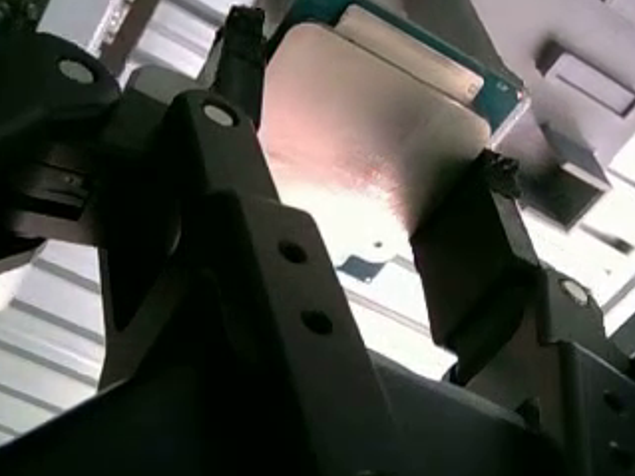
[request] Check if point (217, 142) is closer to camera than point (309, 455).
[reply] no
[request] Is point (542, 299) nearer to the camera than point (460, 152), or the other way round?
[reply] point (542, 299)
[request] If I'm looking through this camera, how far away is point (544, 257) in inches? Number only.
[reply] 19.8
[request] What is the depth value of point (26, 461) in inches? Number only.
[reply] 2.5
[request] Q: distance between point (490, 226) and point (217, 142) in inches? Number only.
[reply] 2.2
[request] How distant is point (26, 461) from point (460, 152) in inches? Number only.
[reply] 3.9
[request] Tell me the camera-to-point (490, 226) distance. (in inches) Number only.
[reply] 5.4
